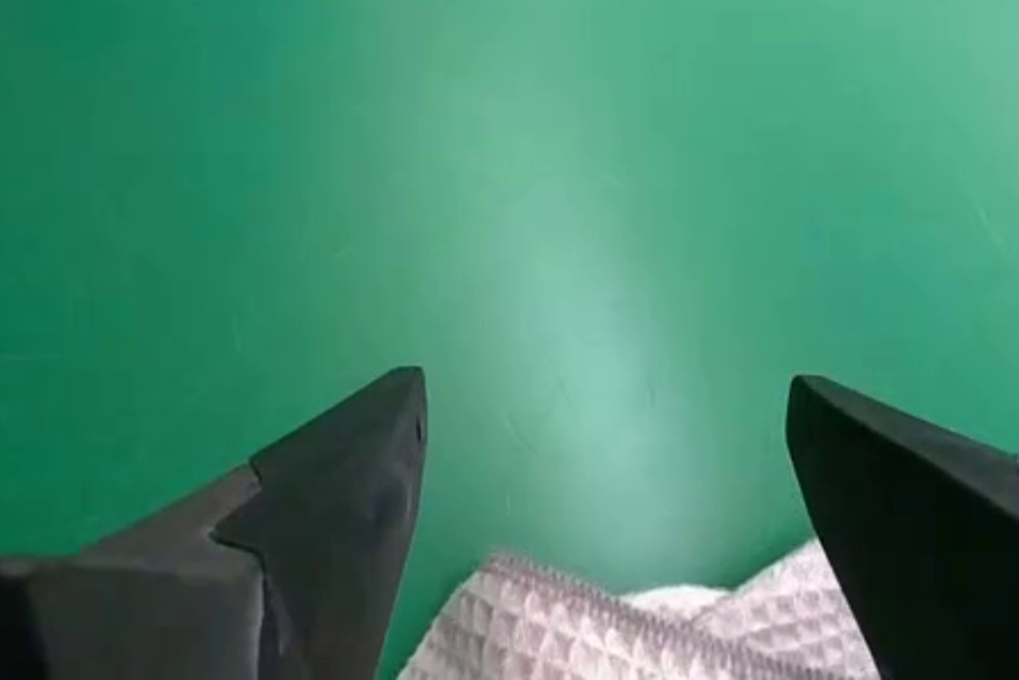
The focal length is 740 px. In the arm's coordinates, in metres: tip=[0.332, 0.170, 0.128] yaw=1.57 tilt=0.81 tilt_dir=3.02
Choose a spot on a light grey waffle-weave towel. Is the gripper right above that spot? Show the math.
Light grey waffle-weave towel: at (649, 624)
Where the gripper would land: (522, 518)
Offset right in the picture ≈ 0.036 m
Offset up in the picture ≈ -0.030 m
Picture right, in the arm's axes = (cos(yaw), sin(yaw)) = (cos(1.57), sin(1.57)) = (0.001, 1.000)
Picture up, in the arm's axes = (-sin(yaw), cos(yaw)) = (-1.000, 0.001)
Move = offset right * picture right + offset up * picture up = 0.036 * (0.001, 1.000) + (-0.030) * (-1.000, 0.001) = (0.030, 0.036) m
Goal = tip + move = (0.332, 0.170) + (0.030, 0.036) = (0.362, 0.206) m
Length of the move = sqrt(0.030^2 + 0.036^2) = 0.047 m
Lined up (within 0.02 m)? 0.047 >= 0.02, so no
